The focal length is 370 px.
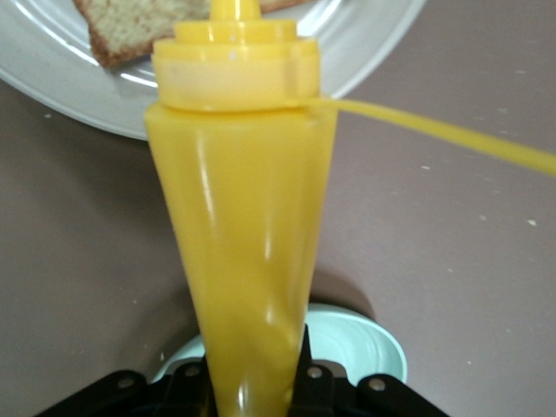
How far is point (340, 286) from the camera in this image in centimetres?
25.5

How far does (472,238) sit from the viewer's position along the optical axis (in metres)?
0.26

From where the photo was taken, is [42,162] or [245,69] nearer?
[245,69]

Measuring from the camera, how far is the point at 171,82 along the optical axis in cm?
7.3

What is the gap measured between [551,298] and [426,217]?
0.603 feet

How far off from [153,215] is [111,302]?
2.54 inches

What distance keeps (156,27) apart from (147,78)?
24 mm

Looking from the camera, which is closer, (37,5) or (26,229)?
(37,5)

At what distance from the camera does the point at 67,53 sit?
0.478ft

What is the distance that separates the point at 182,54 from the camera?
0.233ft

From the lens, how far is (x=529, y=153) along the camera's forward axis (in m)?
0.23

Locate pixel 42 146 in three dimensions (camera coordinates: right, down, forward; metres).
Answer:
(-0.110, -0.029, 0.172)

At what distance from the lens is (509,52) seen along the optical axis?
19.9cm

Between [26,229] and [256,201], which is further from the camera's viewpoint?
[26,229]

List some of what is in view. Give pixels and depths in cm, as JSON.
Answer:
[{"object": "bread", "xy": [136, 15], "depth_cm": 13.7}]

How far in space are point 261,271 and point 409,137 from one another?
0.16 m

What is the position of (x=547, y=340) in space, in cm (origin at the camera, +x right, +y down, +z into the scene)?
(27.1, 13.3, 35.4)

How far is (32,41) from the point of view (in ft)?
0.46
